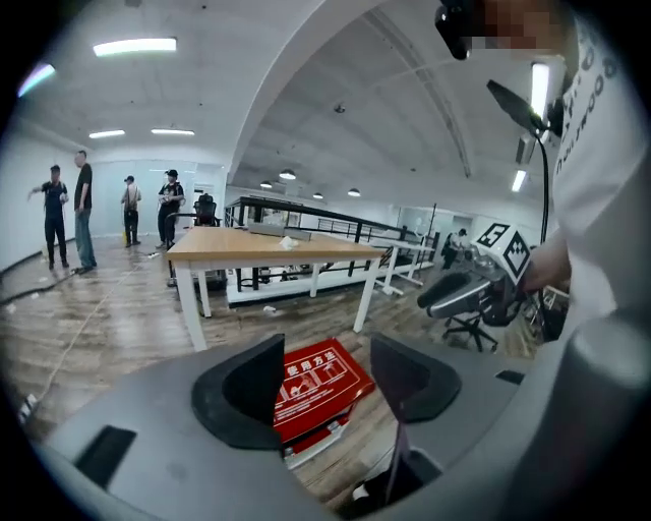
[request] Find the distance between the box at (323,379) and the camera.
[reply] 333 millimetres.
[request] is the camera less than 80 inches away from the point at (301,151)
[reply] No.
